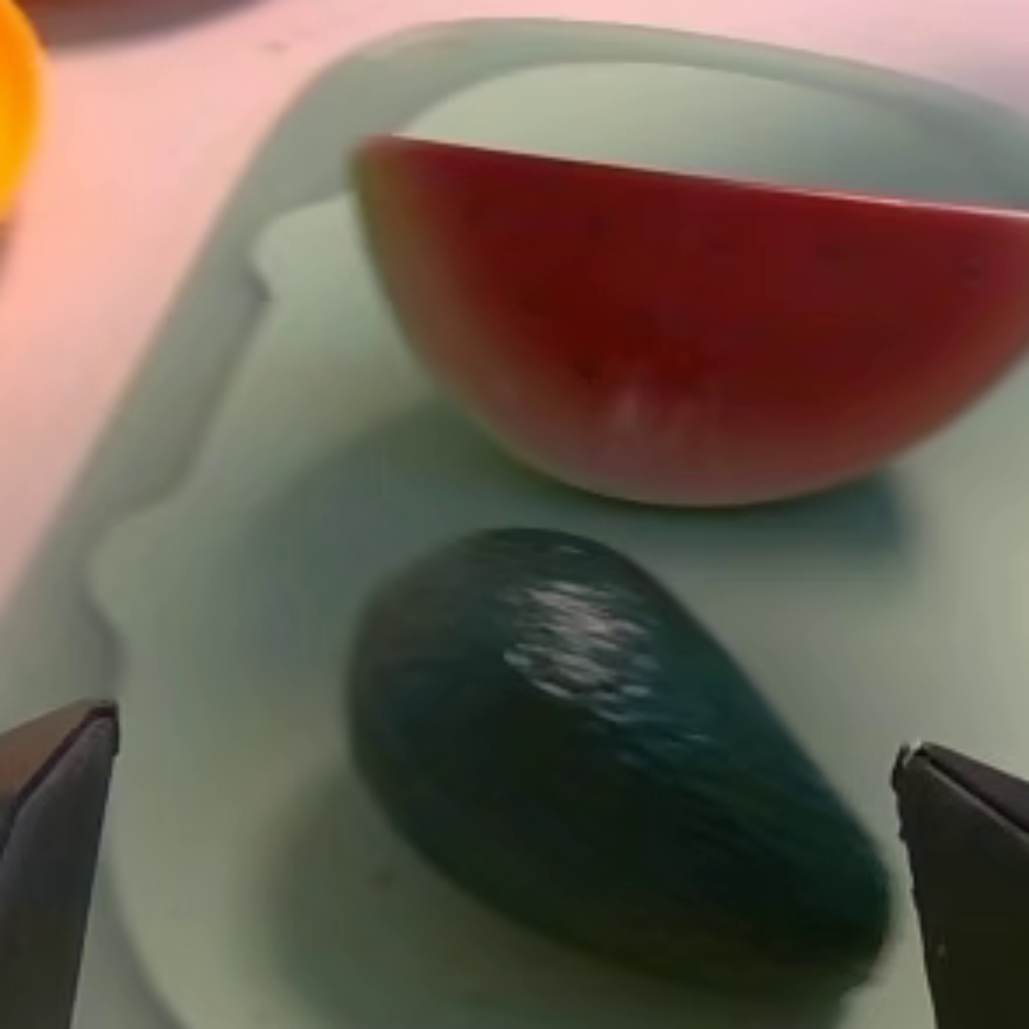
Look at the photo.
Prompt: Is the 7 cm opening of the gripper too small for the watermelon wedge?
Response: No.

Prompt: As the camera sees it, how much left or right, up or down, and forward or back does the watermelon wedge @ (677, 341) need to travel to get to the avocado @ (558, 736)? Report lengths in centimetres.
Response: Left by 2.7 cm, down by 6.4 cm, back by 5.7 cm.

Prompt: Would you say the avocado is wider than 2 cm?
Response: Yes.

